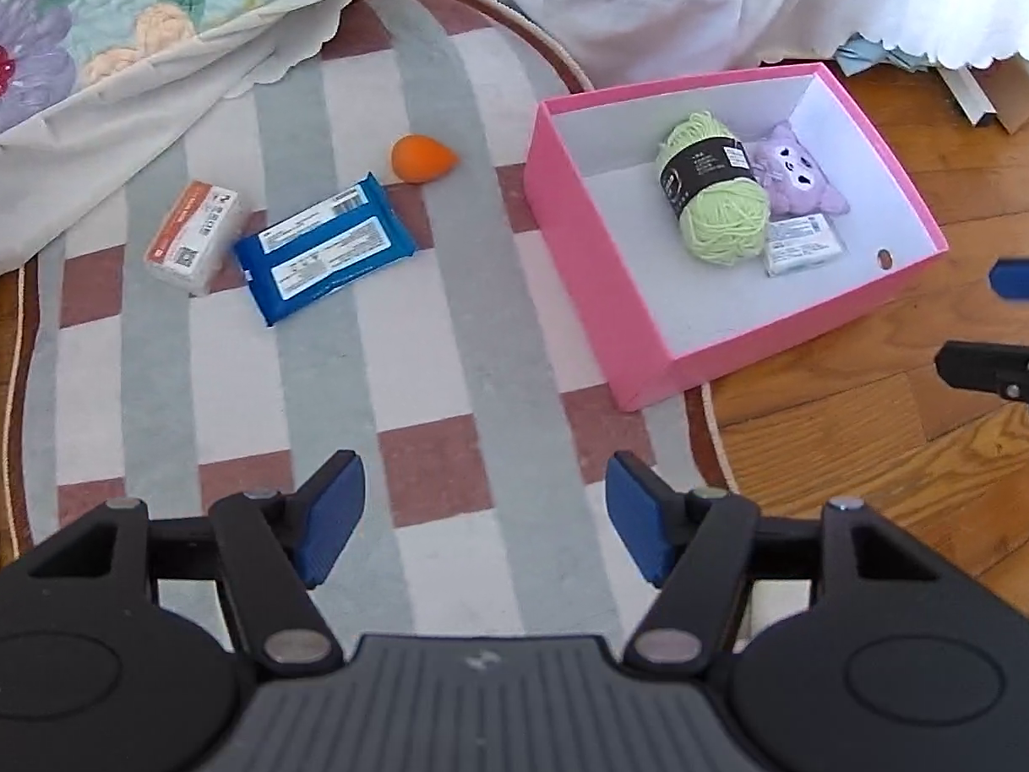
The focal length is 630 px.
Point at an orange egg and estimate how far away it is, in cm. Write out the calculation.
Pixel: (422, 157)
Edge pixels: (393, 145), (445, 176)
Span in the image = sqrt((445 - 393)^2 + (176 - 145)^2) = 61 px
Actual span ≈ 4.9 cm
Distance = focal length * actual span / span in the image = 630 * 4.9 / 61 = 50.6 cm
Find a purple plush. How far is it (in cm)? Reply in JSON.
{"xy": [798, 176], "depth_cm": 49.3}
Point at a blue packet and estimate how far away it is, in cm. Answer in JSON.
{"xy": [325, 248], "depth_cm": 46.2}
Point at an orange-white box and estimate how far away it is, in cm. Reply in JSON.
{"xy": [194, 225], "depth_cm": 45.6}
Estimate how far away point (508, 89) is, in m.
0.527
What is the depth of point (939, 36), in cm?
43.7
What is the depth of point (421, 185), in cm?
51.4
